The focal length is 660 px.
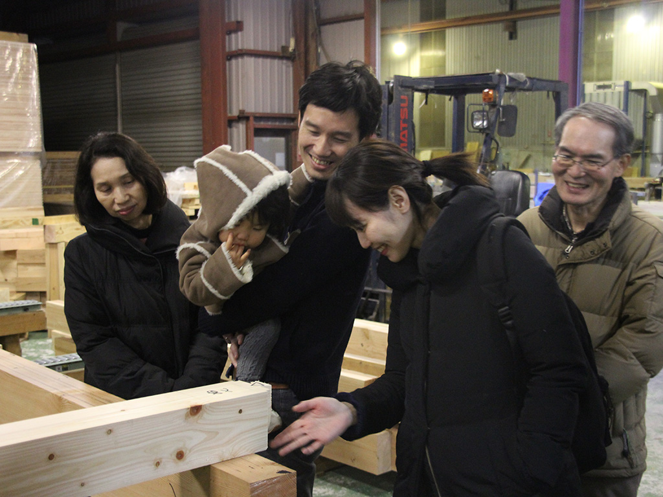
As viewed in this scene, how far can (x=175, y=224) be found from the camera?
7.43ft

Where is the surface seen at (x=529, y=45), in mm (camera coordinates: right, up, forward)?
(3578, 3659, 11969)

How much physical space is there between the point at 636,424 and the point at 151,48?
12018 mm

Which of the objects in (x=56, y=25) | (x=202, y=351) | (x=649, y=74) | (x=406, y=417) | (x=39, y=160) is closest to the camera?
(x=406, y=417)

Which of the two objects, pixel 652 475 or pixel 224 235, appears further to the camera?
pixel 652 475

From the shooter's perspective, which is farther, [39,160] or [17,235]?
[39,160]

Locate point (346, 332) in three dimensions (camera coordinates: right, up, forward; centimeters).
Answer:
(4, -23, 180)

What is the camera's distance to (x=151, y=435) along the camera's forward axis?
133 centimetres

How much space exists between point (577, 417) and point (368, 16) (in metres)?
10.2

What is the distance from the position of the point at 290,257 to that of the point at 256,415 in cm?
40

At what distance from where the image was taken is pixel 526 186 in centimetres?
554

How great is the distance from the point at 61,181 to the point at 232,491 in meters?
9.46

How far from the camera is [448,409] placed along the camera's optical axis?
1438mm

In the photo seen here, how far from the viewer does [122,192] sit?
2.16 metres

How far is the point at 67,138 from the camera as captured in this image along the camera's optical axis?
14312 millimetres

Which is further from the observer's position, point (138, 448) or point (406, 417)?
point (406, 417)

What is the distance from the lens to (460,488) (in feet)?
4.67

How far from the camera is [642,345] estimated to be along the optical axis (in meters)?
1.79

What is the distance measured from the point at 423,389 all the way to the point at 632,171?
10287mm

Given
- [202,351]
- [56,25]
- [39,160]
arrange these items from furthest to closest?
[56,25] > [39,160] > [202,351]

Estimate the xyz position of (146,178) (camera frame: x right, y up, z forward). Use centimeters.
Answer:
(-62, 23, 221)

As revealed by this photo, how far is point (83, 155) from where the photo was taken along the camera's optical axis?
2215mm

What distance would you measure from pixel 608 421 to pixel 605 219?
55 cm
